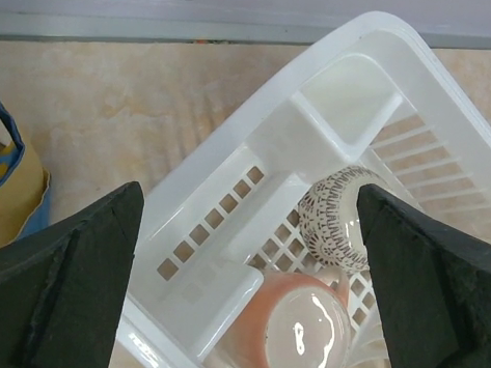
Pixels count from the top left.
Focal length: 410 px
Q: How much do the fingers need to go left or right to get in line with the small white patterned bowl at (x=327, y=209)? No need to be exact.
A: Right: 0.07 meters
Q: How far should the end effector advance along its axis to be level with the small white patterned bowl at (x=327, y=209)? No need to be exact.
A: 0.12 meters
